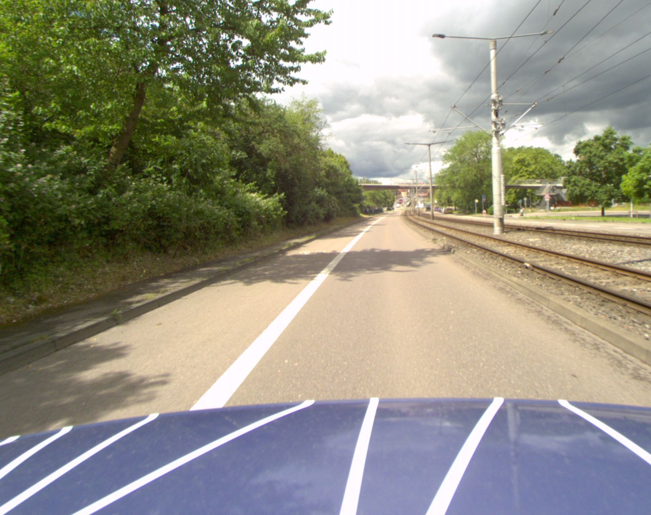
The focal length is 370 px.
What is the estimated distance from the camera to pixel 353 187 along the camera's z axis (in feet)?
192

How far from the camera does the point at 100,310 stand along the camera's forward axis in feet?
22.7

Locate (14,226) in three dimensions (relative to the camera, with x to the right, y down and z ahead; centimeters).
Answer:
(-477, -54, 647)

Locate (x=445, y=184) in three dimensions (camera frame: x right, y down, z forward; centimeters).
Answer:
(2542, -1510, 7303)

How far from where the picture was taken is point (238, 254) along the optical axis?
1456 cm

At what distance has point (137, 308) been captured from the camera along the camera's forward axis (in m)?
6.85

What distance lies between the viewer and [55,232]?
745 centimetres

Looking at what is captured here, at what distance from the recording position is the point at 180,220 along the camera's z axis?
1079cm

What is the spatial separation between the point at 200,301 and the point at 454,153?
246 feet

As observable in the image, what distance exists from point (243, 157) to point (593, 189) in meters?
45.1

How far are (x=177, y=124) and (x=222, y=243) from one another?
16.2ft

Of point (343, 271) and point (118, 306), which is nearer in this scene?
point (118, 306)

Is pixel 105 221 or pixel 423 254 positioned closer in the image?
pixel 105 221

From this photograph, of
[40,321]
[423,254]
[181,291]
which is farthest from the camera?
[423,254]

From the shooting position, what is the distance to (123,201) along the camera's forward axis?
889cm

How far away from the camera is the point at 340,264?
11.8 metres

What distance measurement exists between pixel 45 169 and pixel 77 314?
3.80 meters

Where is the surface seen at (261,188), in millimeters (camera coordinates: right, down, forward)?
(-3602, -4108, 21939)

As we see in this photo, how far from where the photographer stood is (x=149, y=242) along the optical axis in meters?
10.4

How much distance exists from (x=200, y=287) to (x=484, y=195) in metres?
71.8

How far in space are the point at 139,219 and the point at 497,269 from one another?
348 inches

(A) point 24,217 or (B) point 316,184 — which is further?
(B) point 316,184

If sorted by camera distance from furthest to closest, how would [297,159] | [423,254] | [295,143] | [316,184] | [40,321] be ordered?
1. [316,184]
2. [295,143]
3. [297,159]
4. [423,254]
5. [40,321]
